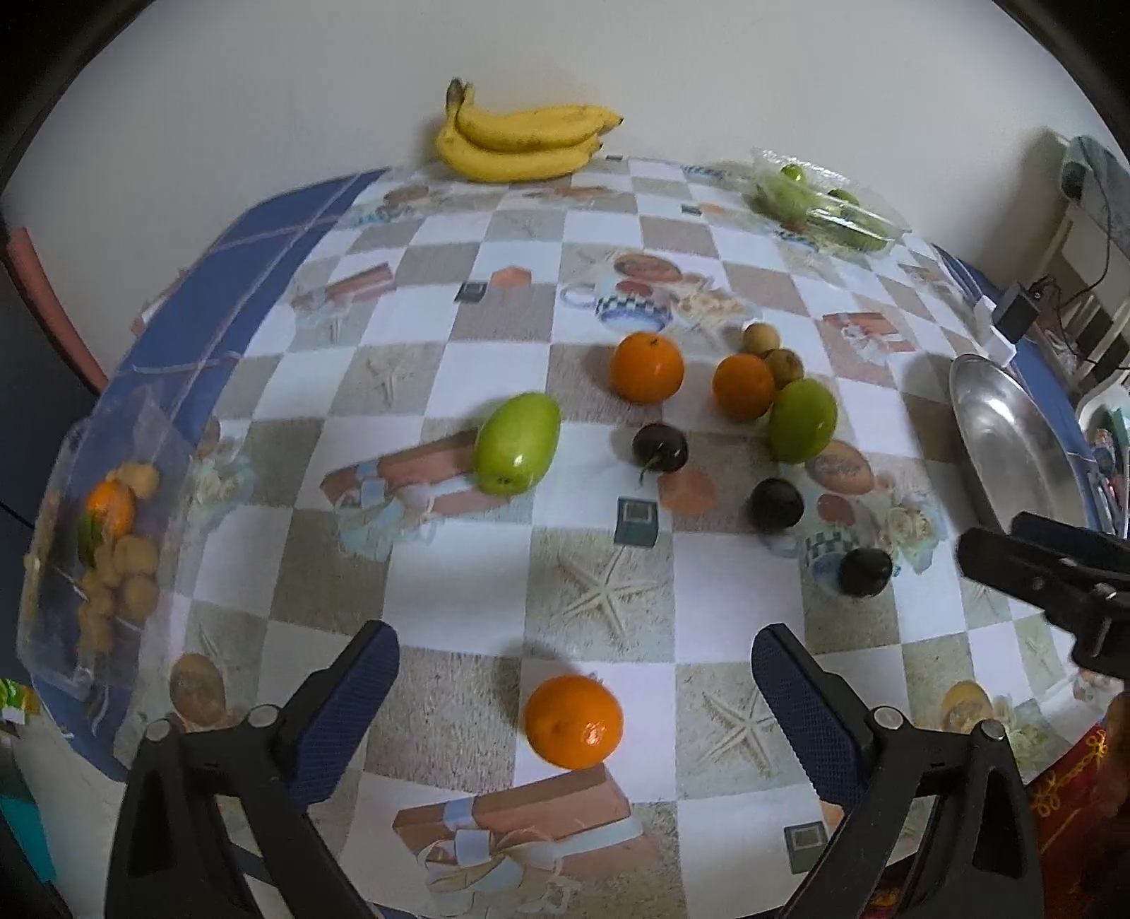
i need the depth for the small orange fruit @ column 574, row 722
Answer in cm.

13.8cm

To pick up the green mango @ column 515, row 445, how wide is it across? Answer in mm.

36mm

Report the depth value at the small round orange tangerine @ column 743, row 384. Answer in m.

0.216m

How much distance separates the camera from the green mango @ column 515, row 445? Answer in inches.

7.4in

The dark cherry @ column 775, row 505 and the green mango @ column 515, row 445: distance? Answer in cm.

12.5cm

